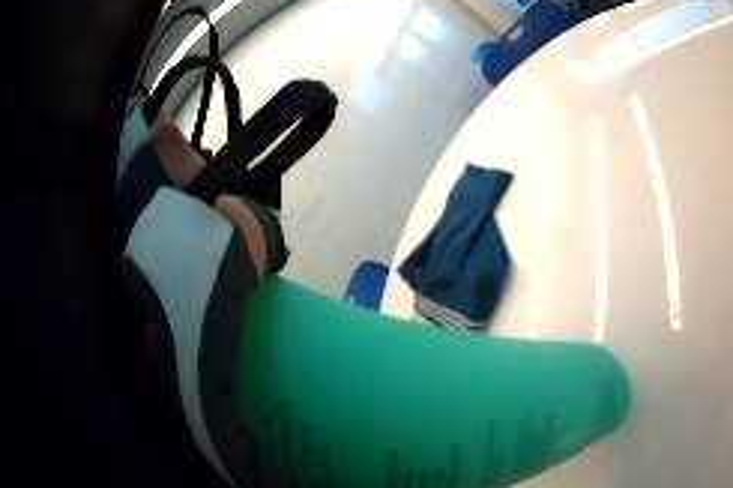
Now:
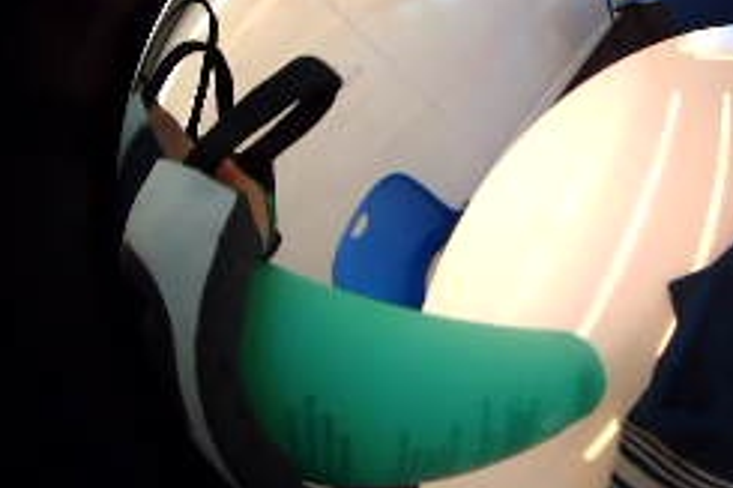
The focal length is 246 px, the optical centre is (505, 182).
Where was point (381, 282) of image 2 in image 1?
hidden
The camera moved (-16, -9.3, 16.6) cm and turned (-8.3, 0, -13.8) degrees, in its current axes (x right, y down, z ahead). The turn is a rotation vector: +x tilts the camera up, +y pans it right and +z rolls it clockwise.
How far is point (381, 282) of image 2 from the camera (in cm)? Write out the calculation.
In image 1: hidden, so can't triangulate
Estimated depth ~ 61.6 cm
